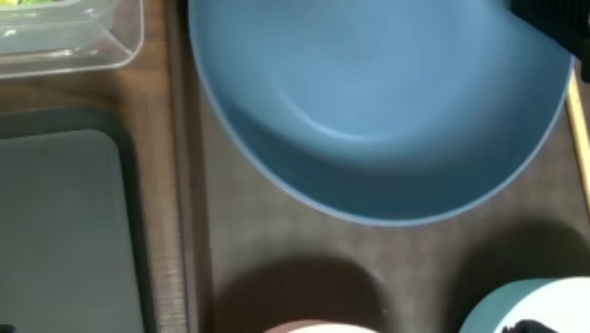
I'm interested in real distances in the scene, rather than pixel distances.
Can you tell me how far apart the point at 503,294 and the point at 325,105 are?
146 millimetres

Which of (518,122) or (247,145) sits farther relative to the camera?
(518,122)

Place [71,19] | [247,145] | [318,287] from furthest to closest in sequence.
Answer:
[318,287] > [247,145] > [71,19]

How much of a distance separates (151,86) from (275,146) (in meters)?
0.07

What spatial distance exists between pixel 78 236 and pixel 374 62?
18.6 centimetres

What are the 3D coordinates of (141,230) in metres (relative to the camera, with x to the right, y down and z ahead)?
(-0.081, 0.034, 0.290)

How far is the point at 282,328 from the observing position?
0.28m

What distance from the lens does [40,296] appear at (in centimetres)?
27.8

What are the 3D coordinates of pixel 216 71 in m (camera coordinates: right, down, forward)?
(-0.038, -0.046, 0.270)

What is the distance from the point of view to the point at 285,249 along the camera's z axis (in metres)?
0.31

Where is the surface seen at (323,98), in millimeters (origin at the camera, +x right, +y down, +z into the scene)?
(15, -37, 308)

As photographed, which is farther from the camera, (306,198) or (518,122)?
(518,122)

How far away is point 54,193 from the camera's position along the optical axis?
0.28m

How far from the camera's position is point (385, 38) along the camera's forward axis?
318 mm

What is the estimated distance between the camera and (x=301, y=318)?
0.31 m

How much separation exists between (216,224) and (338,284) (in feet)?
0.25

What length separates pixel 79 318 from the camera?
0.28 metres

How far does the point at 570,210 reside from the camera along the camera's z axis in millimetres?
351

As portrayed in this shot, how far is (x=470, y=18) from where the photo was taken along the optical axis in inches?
12.71

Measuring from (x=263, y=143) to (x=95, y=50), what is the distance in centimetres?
10.0

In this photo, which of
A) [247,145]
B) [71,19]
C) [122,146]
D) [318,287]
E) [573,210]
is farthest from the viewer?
[573,210]

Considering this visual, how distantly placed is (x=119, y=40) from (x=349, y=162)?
137mm

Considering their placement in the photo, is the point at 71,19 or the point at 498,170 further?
the point at 498,170
